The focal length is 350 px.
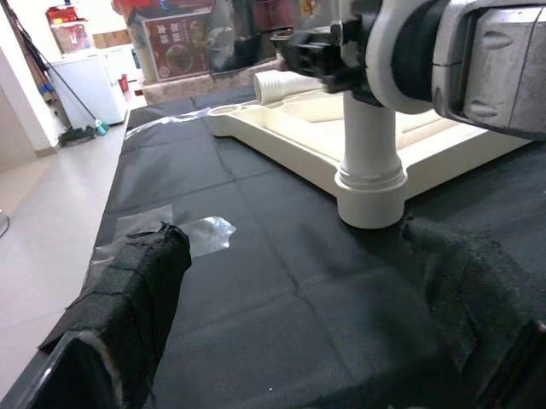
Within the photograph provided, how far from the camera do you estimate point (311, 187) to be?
0.339 meters

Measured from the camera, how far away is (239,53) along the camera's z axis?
1.138 meters

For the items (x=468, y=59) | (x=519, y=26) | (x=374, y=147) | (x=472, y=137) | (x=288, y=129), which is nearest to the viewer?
(x=519, y=26)

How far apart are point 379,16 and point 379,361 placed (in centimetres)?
16.6

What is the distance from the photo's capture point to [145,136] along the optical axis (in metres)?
0.580

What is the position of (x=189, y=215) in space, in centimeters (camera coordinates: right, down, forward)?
(-7.8, 0.8, 33.3)

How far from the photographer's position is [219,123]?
0.505 metres

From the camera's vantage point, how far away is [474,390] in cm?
7.1

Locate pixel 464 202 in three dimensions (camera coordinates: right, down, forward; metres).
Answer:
(0.156, -0.004, 0.279)

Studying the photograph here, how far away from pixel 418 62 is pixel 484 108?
3.5 cm

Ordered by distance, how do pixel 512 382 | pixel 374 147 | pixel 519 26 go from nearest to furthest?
pixel 512 382
pixel 519 26
pixel 374 147

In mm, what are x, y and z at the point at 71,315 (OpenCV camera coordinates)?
(-36, 20, 63)

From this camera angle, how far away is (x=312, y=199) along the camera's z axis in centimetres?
31.9

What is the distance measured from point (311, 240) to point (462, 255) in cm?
19.1

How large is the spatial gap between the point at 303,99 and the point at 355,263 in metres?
0.326

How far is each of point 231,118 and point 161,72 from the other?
29.93 inches

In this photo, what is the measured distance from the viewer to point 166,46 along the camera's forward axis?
1.082 metres

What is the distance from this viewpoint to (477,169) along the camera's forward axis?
32.0cm

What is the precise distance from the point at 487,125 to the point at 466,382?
0.103m

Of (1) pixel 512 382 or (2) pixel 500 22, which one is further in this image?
(2) pixel 500 22

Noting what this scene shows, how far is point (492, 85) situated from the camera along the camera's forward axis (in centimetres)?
12.7

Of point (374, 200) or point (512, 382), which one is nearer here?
point (512, 382)

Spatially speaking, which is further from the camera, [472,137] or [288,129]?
[288,129]
